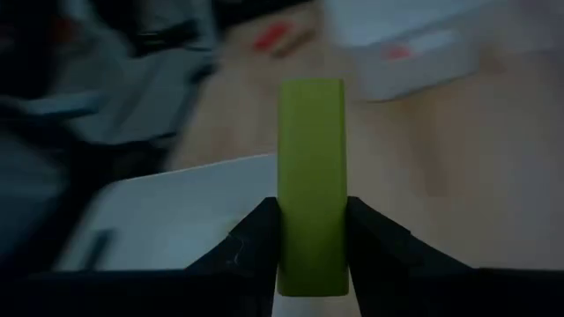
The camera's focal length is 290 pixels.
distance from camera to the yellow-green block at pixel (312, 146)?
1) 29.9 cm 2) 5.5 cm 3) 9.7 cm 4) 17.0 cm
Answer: 3) 9.7 cm
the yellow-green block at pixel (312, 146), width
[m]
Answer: 0.022 m
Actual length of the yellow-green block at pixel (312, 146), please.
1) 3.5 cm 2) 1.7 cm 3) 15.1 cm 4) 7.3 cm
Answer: 4) 7.3 cm
